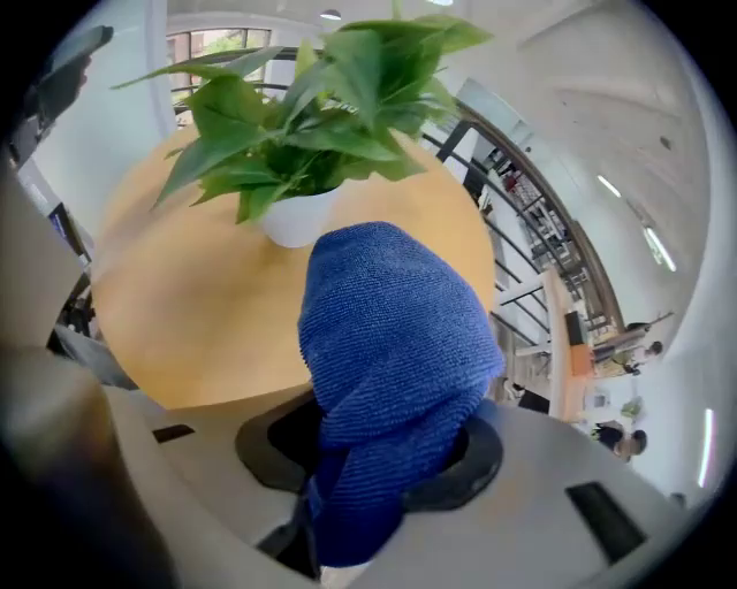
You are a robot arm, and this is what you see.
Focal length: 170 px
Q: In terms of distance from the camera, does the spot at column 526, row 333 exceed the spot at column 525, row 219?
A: yes
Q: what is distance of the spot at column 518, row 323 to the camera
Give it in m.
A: 1.58 metres
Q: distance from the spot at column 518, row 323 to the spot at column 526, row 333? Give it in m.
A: 0.20 metres
